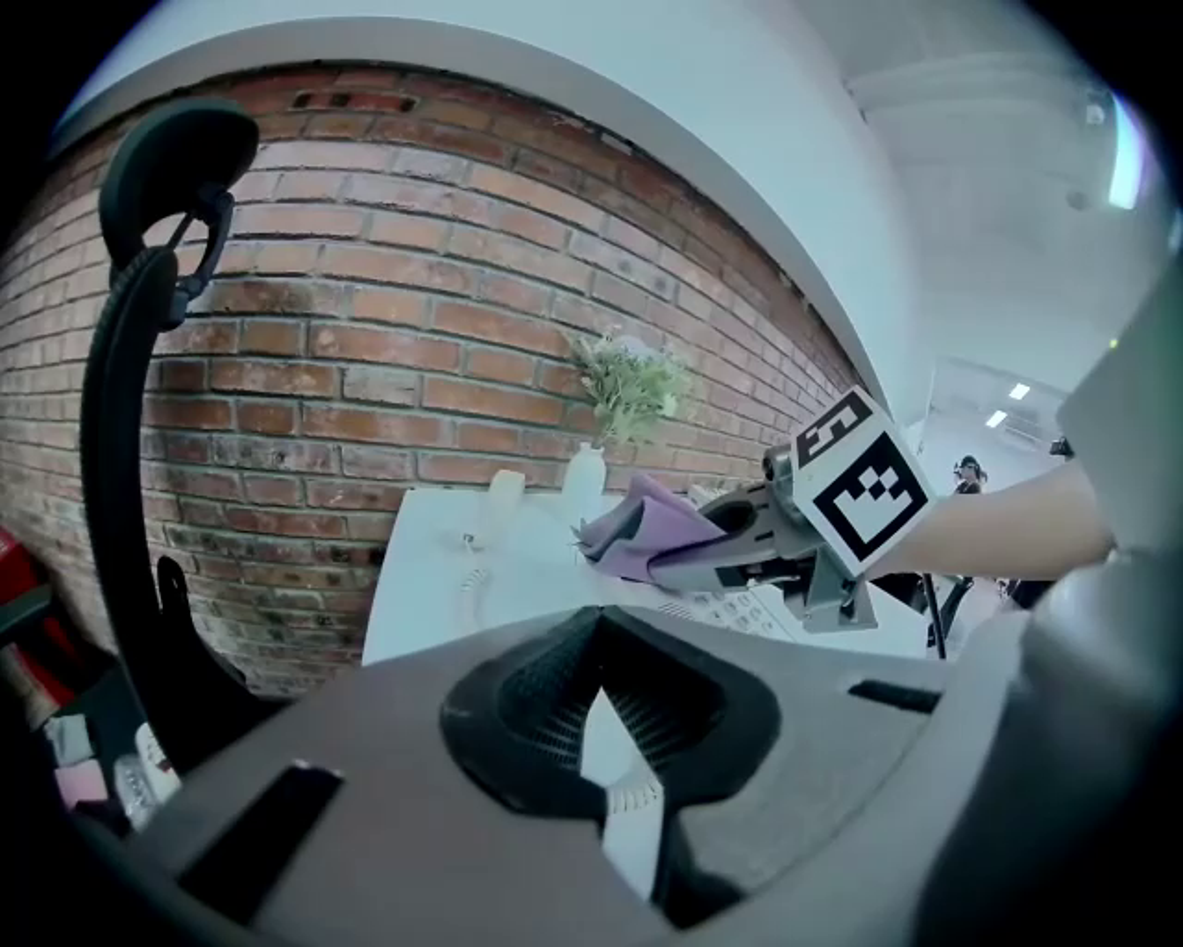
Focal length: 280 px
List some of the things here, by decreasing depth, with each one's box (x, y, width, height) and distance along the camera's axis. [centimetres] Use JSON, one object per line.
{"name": "white vase", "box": [562, 442, 44, 83], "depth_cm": 41.5}
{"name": "green plant", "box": [571, 333, 118, 113], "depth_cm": 40.1}

